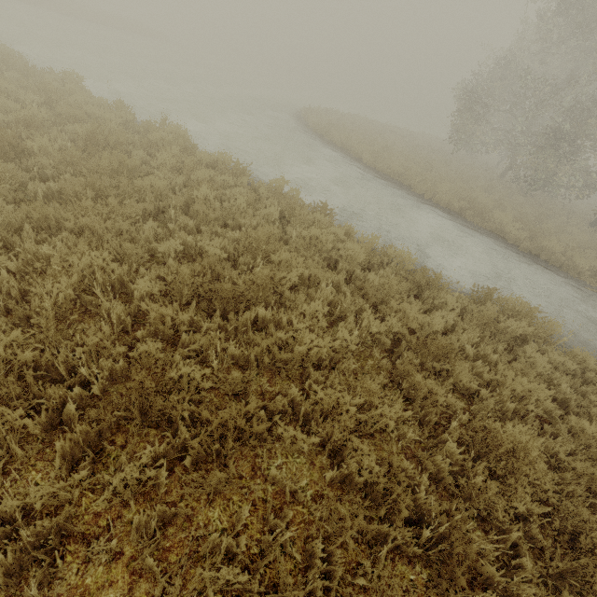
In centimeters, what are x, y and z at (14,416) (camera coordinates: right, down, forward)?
(-213, 89, 224)

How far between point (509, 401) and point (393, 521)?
2.62m

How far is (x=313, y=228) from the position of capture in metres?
6.10

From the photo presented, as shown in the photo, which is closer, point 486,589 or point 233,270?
point 486,589

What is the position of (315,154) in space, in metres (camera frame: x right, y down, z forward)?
(0.84, -7.02, 14.53)

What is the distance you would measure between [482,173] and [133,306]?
81.6 ft

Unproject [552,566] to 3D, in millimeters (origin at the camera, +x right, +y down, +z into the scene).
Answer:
(2501, 2639, 2938)

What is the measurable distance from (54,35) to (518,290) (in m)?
31.1

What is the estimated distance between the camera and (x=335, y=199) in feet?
34.0

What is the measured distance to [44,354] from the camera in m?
3.02

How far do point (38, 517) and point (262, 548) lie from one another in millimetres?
1748

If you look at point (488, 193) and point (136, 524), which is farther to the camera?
point (488, 193)

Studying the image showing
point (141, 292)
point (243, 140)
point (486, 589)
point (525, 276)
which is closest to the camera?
point (486, 589)

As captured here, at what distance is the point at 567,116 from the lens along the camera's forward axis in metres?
15.4

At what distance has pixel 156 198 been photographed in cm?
605

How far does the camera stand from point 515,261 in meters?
10.5

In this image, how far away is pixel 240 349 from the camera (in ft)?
12.3

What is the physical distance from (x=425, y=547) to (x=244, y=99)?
25.4m

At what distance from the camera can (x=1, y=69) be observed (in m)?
9.48

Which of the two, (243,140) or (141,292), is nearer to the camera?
(141,292)

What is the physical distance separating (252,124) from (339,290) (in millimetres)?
14068

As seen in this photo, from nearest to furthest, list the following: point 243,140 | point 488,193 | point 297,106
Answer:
1. point 243,140
2. point 488,193
3. point 297,106

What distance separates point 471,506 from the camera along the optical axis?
3113 mm
